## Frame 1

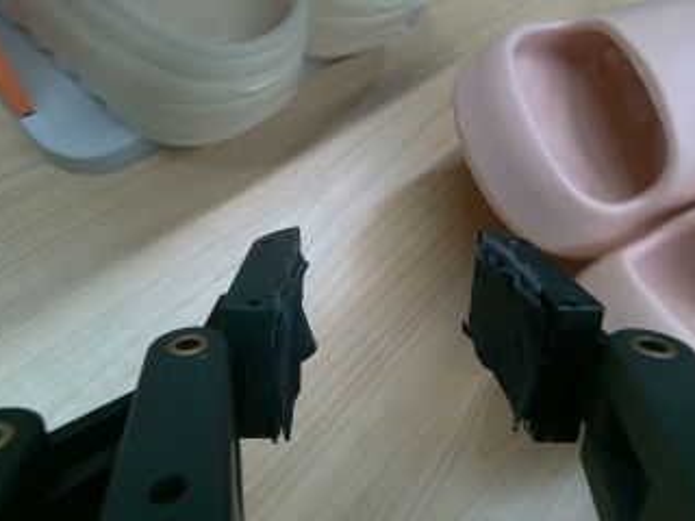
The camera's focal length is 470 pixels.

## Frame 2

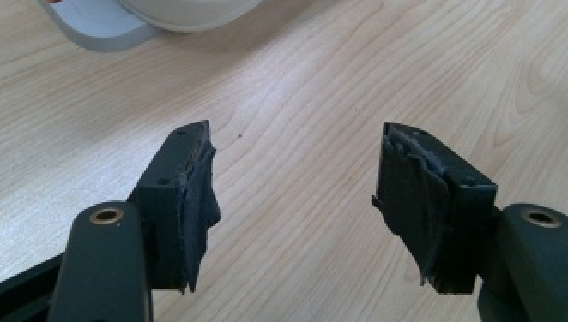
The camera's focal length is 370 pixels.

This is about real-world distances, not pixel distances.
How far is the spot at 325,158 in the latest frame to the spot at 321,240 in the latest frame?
46 millimeters
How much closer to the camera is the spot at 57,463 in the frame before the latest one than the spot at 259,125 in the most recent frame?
141 millimeters
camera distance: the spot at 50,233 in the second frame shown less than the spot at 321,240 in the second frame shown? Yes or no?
Yes
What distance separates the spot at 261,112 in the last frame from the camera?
207 millimeters
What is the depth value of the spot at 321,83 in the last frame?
231 millimeters
